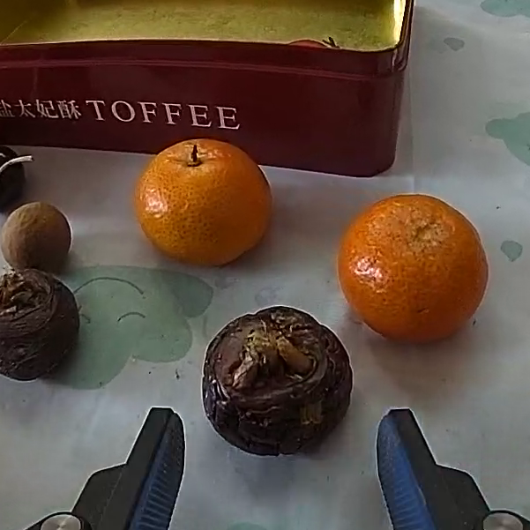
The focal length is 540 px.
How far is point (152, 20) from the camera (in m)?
0.28
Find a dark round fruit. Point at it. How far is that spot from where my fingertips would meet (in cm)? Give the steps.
Where the fingertips would meet: pixel (286, 434), depth ≈ 12.9 cm
Dark round fruit: pixel (274, 369), depth ≈ 12.4 cm
Forward = object depth - fingertip depth = 12.4 - 12.9 = -0.5 cm
Right of the fingertips ≈ -0.3 cm
Down from the fingertips ≈ -1.7 cm
Total distance = √(forward² + right² + down²) = √((-0.5)² + (-0.3)² + (-1.7)²) = 1.8 cm
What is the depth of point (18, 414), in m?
0.14
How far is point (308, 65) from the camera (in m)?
0.16
